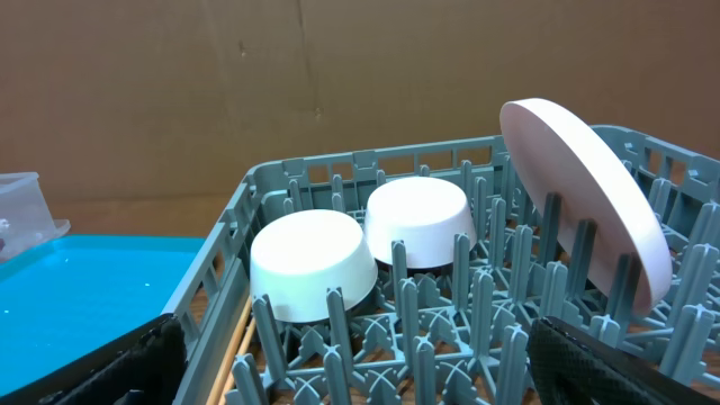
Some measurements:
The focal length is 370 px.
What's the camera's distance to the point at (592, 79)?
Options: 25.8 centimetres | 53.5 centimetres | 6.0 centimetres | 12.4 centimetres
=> 53.5 centimetres
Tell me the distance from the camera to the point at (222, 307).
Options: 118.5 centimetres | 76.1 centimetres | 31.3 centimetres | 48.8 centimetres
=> 31.3 centimetres
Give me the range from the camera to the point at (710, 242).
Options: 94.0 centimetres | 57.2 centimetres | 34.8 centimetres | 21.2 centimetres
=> 34.8 centimetres
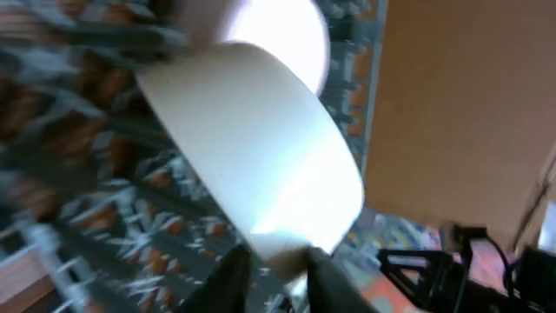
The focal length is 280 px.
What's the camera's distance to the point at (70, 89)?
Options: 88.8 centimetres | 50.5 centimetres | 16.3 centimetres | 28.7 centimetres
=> 16.3 centimetres
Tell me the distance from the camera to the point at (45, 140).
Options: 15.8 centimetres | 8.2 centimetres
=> 15.8 centimetres
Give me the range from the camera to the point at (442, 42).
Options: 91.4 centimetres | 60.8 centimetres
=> 60.8 centimetres
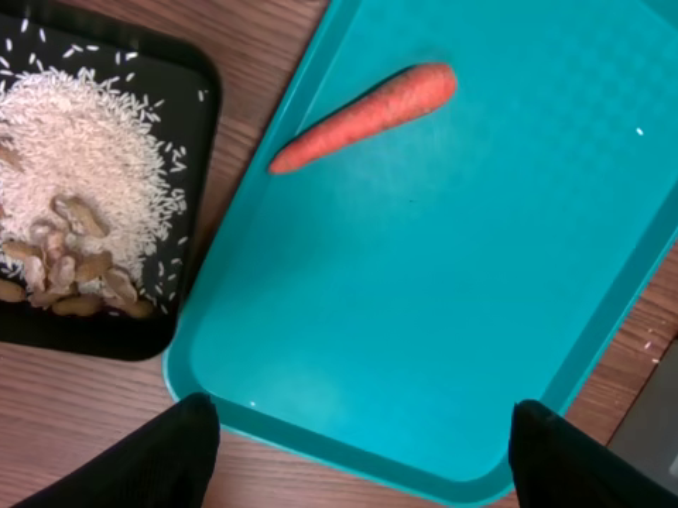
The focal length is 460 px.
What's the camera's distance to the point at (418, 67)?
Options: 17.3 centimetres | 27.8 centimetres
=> 27.8 centimetres
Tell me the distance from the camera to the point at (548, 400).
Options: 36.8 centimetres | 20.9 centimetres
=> 36.8 centimetres
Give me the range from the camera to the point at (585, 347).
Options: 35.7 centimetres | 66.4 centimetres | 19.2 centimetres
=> 35.7 centimetres
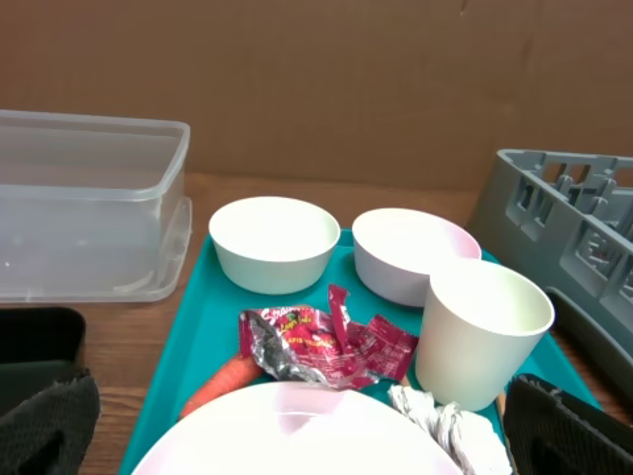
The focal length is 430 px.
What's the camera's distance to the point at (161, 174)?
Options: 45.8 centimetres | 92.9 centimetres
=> 45.8 centimetres
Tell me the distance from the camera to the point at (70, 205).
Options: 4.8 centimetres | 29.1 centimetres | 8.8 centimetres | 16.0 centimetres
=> 29.1 centimetres
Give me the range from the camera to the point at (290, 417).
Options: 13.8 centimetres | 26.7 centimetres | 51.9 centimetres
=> 26.7 centimetres
